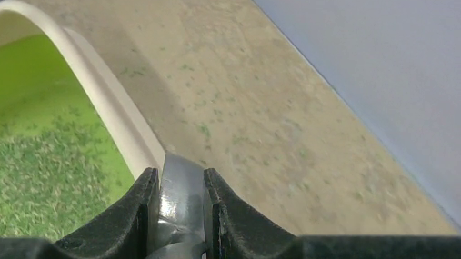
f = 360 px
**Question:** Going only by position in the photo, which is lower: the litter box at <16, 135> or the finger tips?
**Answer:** the finger tips

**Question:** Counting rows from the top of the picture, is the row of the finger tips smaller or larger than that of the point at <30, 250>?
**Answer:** smaller

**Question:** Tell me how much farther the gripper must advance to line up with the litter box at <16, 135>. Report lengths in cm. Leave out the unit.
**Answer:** 19.6

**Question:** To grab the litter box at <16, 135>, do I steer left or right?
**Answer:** left

